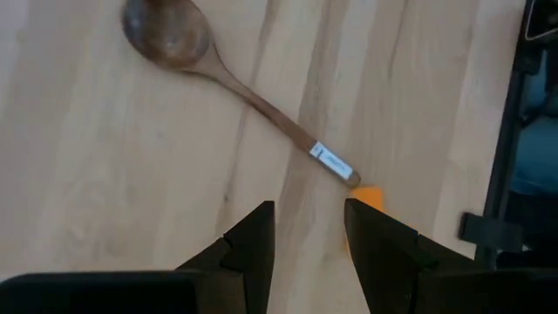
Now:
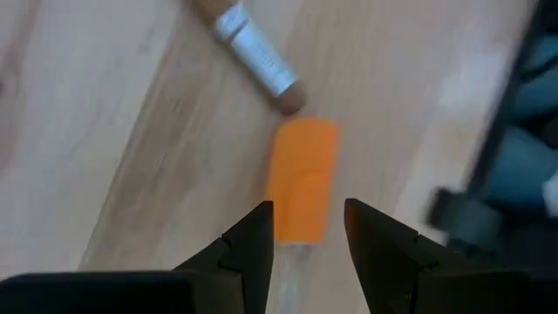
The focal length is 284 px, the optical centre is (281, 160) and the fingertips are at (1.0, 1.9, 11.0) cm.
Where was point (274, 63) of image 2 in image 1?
[340, 164]
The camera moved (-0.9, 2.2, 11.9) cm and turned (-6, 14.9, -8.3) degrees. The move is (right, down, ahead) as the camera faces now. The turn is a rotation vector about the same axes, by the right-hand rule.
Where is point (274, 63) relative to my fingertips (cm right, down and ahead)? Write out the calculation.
In image 1: (340, 164)
Lens distortion: small
With the camera's turn undone = (340, 164) rotated by (6, -14.9, 8.3) degrees = (267, 137)
Disparity in y = 137 − 63 = 74 px
Pixels from centre = 137 − 160 = -23 px
Depth = (focal length × move down − pixels from centre × move ahead) / disparity = (284 × 2.2 − (-23) × 11.9) / 74 = (624.8 − (-273.7)) / 74 = 898.5 / 74 = 12.1 cm
Right of the camera = (x − centre x) × depth / focal length = (274 − 281) × 12.1 / 284 = -0.3 cm
Down from the camera = (y − centre y) × depth / focal length = (63 − 160) × 12.1 / 284 = -4.1 cm
Offset = (right, down, depth) − fingertips = (-0.3, -4.1, 12.1) − (1.0, 1.9, 11.0) = (-1.3, -6.0, 1.1) cm
Between the fingers? no
